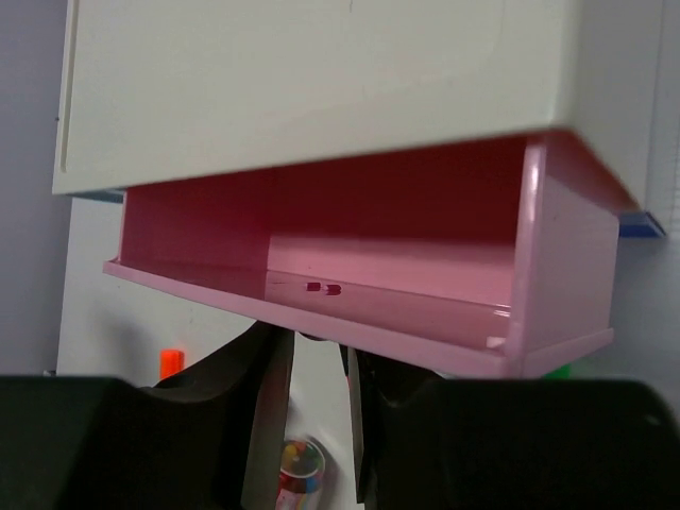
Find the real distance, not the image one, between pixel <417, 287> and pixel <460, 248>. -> ~22 mm
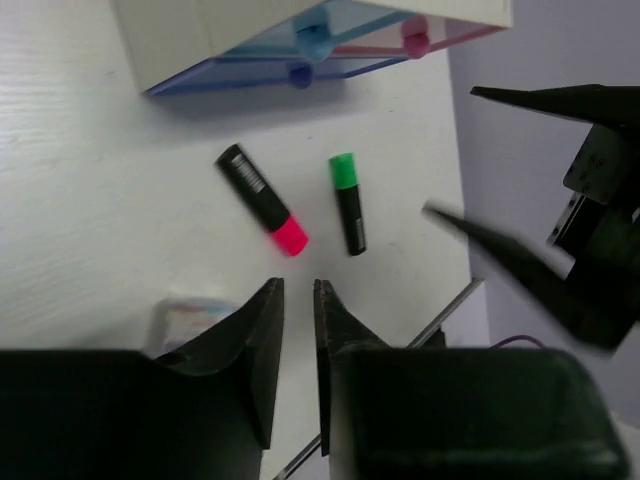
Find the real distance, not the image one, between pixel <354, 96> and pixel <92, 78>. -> ~264 mm
